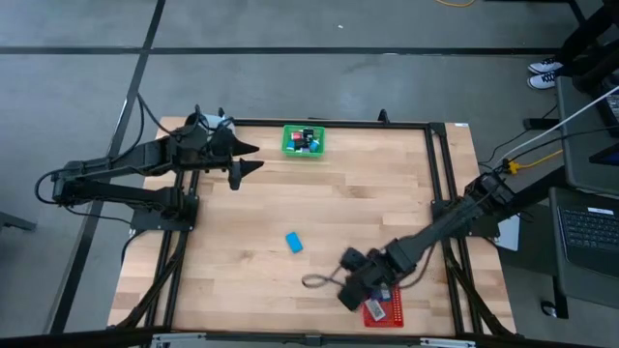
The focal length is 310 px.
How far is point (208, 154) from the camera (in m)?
0.718
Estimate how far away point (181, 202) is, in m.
0.935
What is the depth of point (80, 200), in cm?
75.0
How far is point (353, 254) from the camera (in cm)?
81.1
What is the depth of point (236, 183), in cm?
71.4
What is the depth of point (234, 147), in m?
0.802
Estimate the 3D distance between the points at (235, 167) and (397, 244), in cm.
40.2
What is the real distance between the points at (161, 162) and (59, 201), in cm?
27.7
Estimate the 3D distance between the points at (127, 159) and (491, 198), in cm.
80.6
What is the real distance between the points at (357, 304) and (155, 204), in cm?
62.6
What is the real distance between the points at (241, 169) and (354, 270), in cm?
38.1
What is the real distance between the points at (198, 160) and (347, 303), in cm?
49.7
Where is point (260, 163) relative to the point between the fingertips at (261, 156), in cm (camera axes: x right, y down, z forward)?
0.2, 2.1, -2.9
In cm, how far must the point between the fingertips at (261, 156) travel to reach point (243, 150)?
5.2
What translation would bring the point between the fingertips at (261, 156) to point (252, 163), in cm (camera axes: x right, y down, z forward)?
-1.4, 2.2, -4.8
